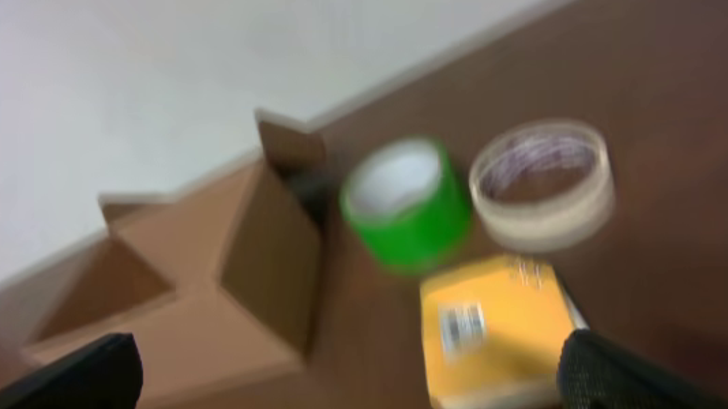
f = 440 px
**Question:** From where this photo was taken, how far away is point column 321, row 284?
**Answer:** 14.2 in

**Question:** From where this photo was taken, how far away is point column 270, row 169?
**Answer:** 14.4 in

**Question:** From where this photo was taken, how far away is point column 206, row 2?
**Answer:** 20.5 in

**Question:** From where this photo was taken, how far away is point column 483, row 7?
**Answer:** 21.2 in

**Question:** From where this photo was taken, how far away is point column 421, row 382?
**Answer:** 10.1 in

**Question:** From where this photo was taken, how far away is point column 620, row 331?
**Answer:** 8.8 in

